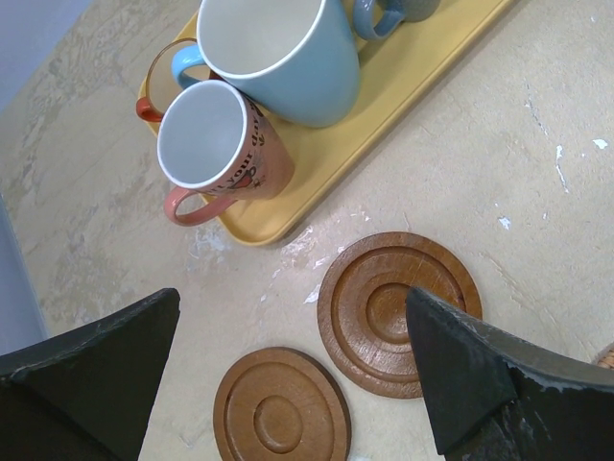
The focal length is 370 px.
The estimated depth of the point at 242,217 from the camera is 0.31 meters.
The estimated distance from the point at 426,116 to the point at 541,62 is 0.08 meters.
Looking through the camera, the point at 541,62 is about 0.24 meters away.
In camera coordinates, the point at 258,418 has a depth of 0.28 meters.
